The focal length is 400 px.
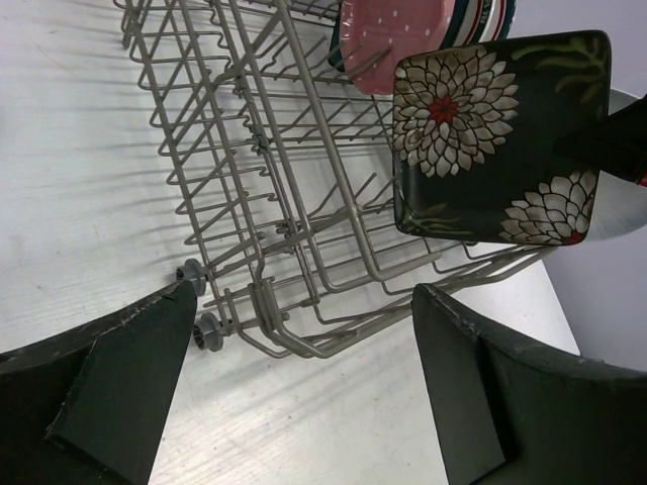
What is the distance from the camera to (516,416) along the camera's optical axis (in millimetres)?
71

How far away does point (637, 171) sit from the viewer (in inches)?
12.45

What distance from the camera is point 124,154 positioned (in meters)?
0.381

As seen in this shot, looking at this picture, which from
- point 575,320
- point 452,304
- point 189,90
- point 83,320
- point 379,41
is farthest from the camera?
point 575,320

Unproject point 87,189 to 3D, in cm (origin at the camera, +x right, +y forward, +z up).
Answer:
(-20.5, 35.3, 5.1)

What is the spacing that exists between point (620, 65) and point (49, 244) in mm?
913

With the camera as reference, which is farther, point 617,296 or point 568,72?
point 617,296

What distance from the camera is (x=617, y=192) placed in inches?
18.42

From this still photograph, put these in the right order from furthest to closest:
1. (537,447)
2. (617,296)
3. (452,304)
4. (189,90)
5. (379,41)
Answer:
(617,296)
(379,41)
(189,90)
(452,304)
(537,447)

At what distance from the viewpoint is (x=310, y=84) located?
20.4 cm

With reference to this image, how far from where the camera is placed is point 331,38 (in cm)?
58.9

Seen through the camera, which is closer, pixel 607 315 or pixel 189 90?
pixel 189 90

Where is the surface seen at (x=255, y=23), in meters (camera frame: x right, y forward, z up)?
(-0.079, 0.513, 0.290)

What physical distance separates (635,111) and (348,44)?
34.2 cm

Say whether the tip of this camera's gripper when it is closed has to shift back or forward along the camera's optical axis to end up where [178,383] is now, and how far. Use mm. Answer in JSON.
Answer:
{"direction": "forward", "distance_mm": 201}

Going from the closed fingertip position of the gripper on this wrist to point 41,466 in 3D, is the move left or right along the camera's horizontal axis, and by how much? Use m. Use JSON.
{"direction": "left", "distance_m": 0.045}

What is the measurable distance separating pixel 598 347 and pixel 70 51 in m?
1.027

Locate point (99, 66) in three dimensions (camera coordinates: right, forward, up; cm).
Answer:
(-21.5, 39.1, 17.9)

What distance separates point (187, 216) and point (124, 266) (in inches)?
3.11

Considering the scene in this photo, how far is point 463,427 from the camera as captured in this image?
9.7 cm

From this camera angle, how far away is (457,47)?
0.400 m

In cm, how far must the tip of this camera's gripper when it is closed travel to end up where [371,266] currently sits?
5.8

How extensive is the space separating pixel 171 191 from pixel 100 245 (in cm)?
8.6

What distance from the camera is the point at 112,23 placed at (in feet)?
1.351

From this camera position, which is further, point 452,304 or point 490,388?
point 452,304

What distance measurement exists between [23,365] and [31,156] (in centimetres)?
33.9

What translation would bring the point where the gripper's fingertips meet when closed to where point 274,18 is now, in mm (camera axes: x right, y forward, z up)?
(-17, 67, 142)
